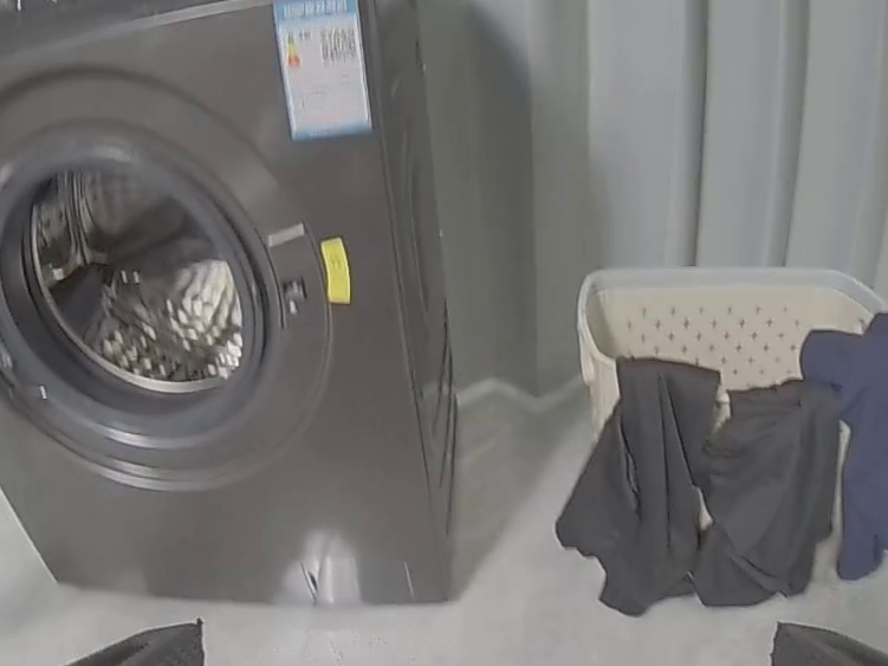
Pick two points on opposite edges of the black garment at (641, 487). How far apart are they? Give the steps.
True size ≈ 13.0 cm
Edges: (577, 479), (698, 494)
Size in the image = sqrt((698 - 577)^2 + (494 - 479)^2) = 122 px
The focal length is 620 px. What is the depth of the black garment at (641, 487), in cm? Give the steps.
Depth = focal length * true size / size in the image = 620 * 13.0 / 122 = 66.1 cm
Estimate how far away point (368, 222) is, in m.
0.518
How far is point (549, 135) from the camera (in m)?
0.965
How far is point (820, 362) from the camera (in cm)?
60.1
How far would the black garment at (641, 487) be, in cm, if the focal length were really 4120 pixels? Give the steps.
Depth = focal length * true size / size in the image = 4120 * 13.0 / 122 = 439.0 cm
